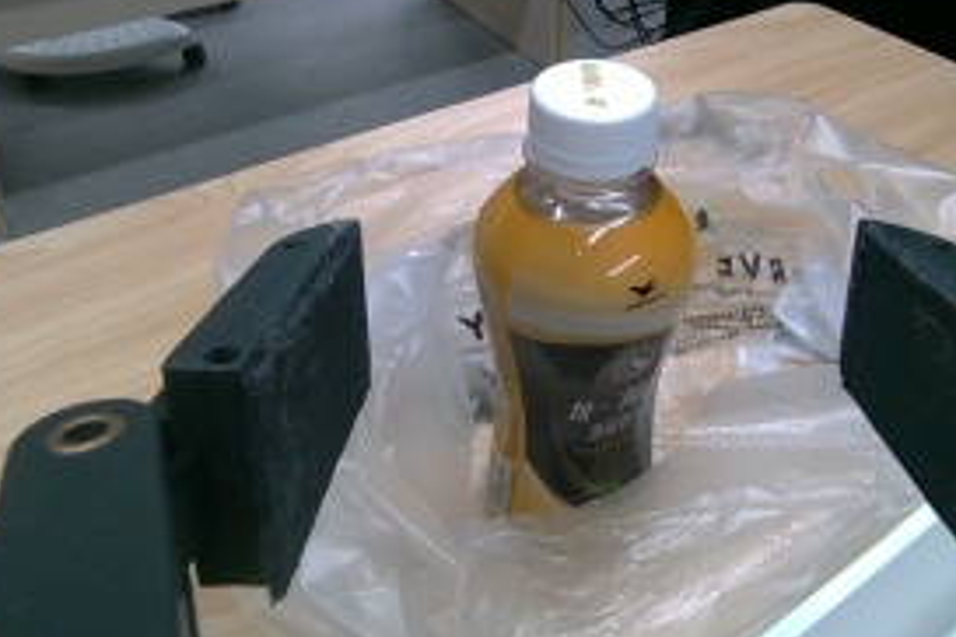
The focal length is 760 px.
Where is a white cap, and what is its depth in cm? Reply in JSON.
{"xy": [593, 99], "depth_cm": 17.2}
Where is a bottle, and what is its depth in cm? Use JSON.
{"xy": [583, 236], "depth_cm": 17.9}
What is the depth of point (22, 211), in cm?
136.6
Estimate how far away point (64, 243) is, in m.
0.386
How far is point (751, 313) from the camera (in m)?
0.344
